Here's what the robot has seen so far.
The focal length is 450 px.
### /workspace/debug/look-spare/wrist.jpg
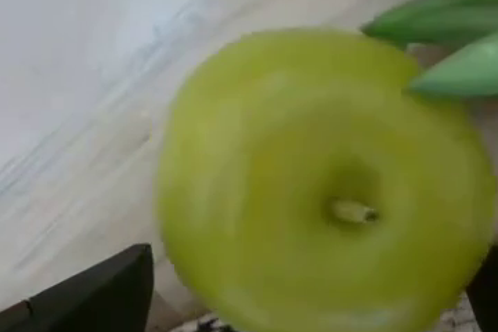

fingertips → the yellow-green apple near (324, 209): 3.2 cm.
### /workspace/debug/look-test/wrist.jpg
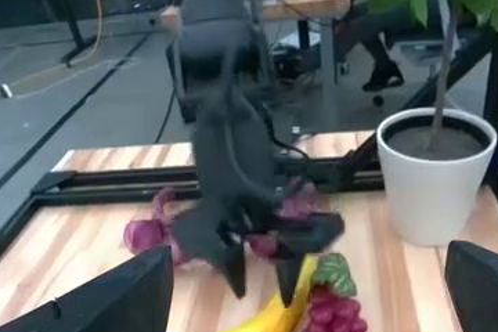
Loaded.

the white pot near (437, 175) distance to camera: 49.0 cm.
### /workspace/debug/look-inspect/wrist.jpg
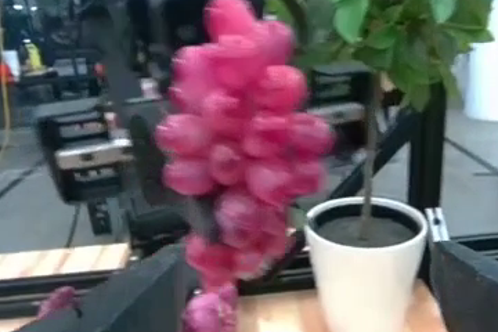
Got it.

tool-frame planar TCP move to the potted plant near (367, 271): Right 9.0 cm, then down 18.3 cm.
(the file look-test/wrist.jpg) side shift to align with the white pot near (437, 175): Right 17.5 cm.
